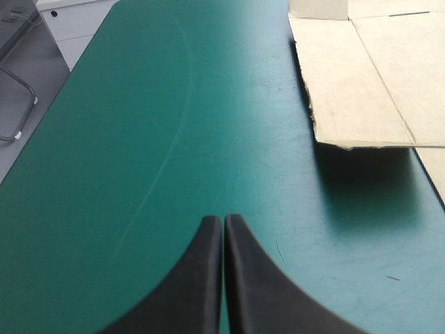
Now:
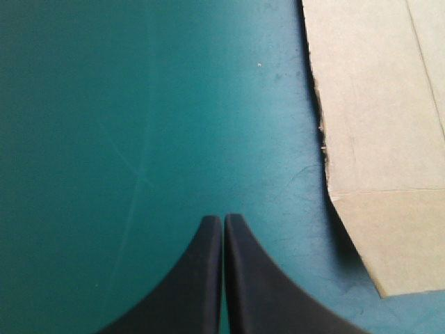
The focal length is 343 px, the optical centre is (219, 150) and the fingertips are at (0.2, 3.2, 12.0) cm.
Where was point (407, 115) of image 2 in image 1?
[372, 103]
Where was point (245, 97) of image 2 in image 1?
[256, 100]
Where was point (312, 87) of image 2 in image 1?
[303, 87]
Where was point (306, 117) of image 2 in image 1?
[301, 109]
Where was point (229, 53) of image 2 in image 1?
[246, 78]
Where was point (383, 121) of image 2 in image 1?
[355, 105]
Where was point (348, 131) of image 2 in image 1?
[329, 109]
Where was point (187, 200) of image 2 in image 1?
[209, 154]
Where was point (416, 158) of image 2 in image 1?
[380, 125]
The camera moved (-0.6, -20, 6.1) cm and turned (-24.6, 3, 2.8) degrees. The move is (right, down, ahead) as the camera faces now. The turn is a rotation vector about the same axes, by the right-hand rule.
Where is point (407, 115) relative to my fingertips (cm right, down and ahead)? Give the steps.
Same point in image 1: (372, 103)
Lens distortion: small
Without the rotation = (372, 103) rotated by (24.6, -3, -2.8) degrees = (369, -73)
Disparity in y = -73 - 115 = -188 px
Pixels from centre = -73 - 150 = -223 px
Depth = (focal length × move down - pixels from centre × move ahead) / disparity = (343 × (-20) - (-223) × 6.1) / (-188) = (-6860 - (-1360.3)) / (-188) = -5499.7 / (-188) = 29.3 cm
Right of the camera ≈ 15.9 cm
Down from the camera ≈ -2.9 cm
Offset = (right, down, depth) - fingertips = (15.9, -2.9, 29.3) - (0.2, 3.2, 12.0) = (15.7, -6.1, 17.3) cm
If I closed now, would that point be between the fingertips? no
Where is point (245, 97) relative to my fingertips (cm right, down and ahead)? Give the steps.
Same point in image 1: (256, 100)
Lens distortion: small
Without the rotation = (256, 100) rotated by (24.6, -3, -2.8) degrees = (236, -73)
Disparity in y = -73 - 97 = -170 px
Pixels from centre = -73 - 150 = -223 px
Depth = (focal length × move down - pixels from centre × move ahead) / disparity = (343 × (-20) - (-223) × 6.1) / (-170) = (-6860 - (-1360.3)) / (-170) = -5499.7 / (-170) = 32.4 cm
Right of the camera = (x - centre x) × depth / focal length = (245 - 219) × 32.4 / 343 = 2.5 cm
Down from the camera = (y - centre y) × depth / focal length = (97 - 150) × 32.4 / 343 = -5.0 cm
Offset = (right, down, depth) - fingertips = (2.5, -5.0, 32.4) - (0.2, 3.2, 12.0) = (2.3, -8.2, 20.4) cm
If I closed now, would that point be between the fingertips? no
